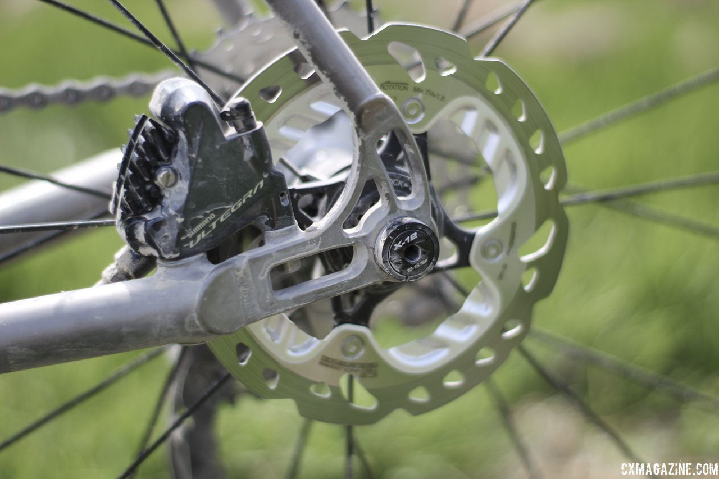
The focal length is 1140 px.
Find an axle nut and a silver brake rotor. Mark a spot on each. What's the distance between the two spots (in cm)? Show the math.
Axle nut: at (407, 250), depth: about 36.8 cm
Silver brake rotor: at (492, 245), depth: about 41.0 cm
Gap in the image plane: about 3.2 cm
Depth gap = 41.0 - 36.8 = 4.2 cm
Total distance = sqrt(gap in the image plane^2 + depth gap^2) = sqrt(3.2^2 + 4.2^2) = 5.3 cm
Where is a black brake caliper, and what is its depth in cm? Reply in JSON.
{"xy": [195, 176], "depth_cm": 35.0}
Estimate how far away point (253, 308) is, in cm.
35.4
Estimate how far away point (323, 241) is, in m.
0.360
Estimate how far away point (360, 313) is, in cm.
41.3
